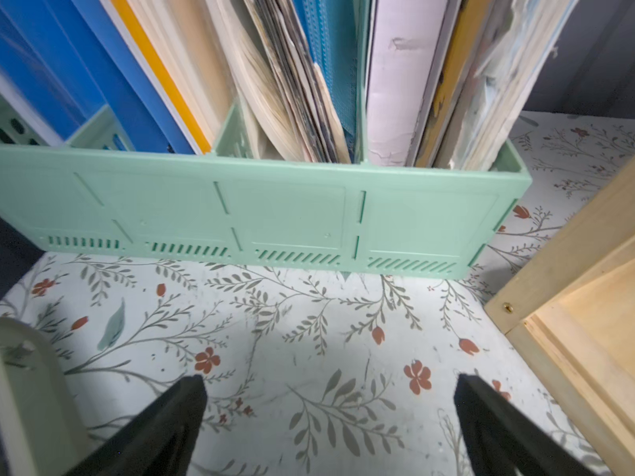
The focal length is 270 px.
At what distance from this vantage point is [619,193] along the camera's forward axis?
9.7 cm

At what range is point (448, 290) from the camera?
191 mm

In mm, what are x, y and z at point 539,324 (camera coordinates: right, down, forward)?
(132, 48, 154)

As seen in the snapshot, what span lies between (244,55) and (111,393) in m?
0.199

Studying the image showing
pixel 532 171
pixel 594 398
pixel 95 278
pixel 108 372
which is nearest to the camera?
pixel 594 398

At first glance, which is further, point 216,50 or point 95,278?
point 95,278

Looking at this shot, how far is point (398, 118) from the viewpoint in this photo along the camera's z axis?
197 mm

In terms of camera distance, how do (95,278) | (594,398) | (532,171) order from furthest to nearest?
1. (532,171)
2. (95,278)
3. (594,398)

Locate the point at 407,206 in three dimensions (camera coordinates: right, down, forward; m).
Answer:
(0.051, -0.016, 0.147)

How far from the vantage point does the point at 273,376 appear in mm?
161

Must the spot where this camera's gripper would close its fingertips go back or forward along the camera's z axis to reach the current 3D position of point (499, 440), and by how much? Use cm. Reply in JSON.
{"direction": "back", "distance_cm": 2.5}

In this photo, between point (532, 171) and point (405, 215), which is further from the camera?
point (532, 171)

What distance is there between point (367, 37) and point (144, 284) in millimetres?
221

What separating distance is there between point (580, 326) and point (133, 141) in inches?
12.16

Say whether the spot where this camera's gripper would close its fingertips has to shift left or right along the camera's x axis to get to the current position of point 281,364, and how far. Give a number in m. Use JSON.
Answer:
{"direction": "left", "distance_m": 0.025}

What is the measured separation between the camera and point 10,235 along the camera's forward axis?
208mm

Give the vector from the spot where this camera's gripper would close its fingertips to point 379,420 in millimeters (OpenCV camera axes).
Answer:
(31, 44, 51)

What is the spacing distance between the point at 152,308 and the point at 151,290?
0.015 meters

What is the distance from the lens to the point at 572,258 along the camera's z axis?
12.1cm

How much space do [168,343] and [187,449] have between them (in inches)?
4.01

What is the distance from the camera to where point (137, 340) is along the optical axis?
177 millimetres

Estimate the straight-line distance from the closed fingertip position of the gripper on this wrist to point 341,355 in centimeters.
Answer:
7.6

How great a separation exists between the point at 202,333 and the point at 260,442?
0.235 ft

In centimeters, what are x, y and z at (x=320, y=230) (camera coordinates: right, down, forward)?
(0.3, -0.4, 16.8)

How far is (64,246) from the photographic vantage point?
0.215 meters

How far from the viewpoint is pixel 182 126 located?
18.3 cm
